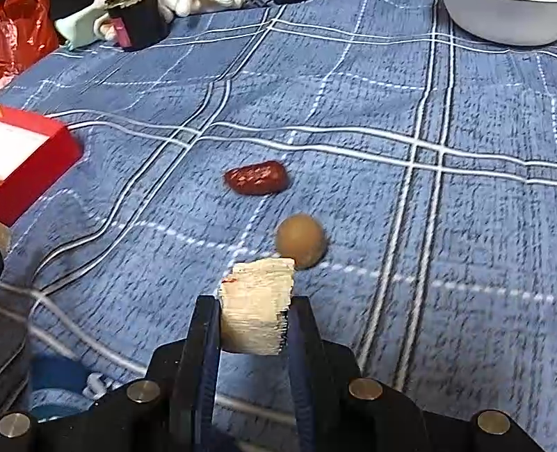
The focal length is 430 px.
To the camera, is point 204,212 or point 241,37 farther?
point 241,37

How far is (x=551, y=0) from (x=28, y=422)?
13.73 inches

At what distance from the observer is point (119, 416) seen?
0.070 meters

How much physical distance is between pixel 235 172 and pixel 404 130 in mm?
99

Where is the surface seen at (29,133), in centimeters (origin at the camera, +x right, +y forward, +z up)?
(-21.2, 31.5, 7.7)

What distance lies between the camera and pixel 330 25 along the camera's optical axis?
1.151 feet

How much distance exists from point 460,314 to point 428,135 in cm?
11.3

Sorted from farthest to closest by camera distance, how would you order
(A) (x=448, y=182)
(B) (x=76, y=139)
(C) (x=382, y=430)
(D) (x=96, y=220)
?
(B) (x=76, y=139), (D) (x=96, y=220), (A) (x=448, y=182), (C) (x=382, y=430)

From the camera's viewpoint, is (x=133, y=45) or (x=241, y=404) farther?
(x=133, y=45)

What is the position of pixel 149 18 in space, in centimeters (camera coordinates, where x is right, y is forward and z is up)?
(-13.3, 39.6, 21.7)

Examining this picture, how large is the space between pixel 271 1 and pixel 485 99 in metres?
0.276

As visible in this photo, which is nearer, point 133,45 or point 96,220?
point 96,220

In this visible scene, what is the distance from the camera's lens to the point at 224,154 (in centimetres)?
24.7

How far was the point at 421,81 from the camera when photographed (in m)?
0.269

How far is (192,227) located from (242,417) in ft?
0.339

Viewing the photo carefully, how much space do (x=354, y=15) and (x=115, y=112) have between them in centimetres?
23.0

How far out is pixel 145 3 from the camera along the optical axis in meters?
0.386

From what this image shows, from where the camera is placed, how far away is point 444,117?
0.238m

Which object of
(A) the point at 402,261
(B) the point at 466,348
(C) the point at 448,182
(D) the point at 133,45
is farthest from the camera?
(D) the point at 133,45

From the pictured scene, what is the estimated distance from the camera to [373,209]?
0.663ft

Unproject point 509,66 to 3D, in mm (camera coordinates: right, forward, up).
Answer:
(171, 266, 113)

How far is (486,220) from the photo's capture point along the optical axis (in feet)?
0.603

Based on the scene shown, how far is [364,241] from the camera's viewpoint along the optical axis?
0.624ft
